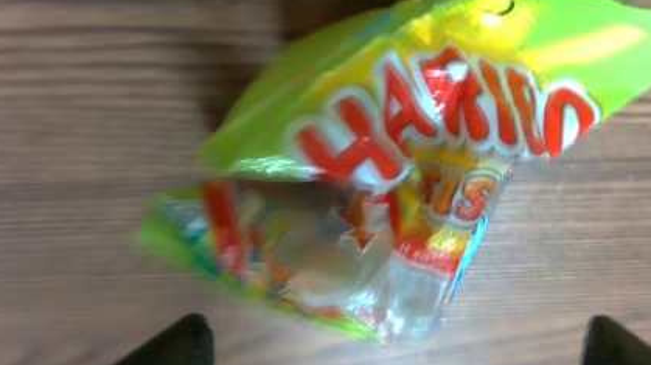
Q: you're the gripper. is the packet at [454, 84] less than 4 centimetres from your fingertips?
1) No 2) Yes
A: 1)
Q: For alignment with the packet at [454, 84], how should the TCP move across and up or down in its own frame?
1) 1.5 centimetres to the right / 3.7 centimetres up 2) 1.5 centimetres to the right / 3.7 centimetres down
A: 1)
